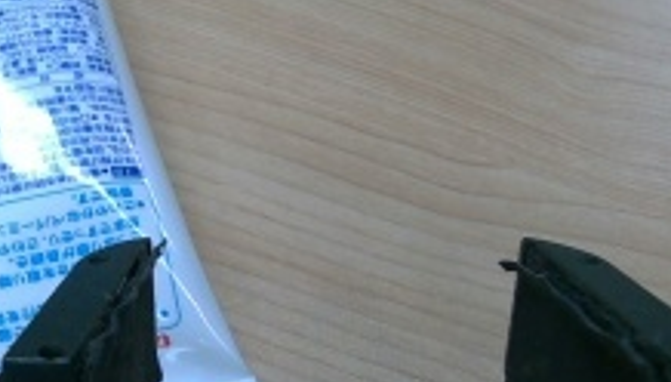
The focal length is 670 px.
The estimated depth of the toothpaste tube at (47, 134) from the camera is 5.4 inches.
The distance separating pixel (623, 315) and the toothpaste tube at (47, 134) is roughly 4.5 inches.
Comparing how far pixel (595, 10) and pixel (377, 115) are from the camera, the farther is pixel (595, 10).
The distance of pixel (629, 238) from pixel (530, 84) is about 2.2 inches.
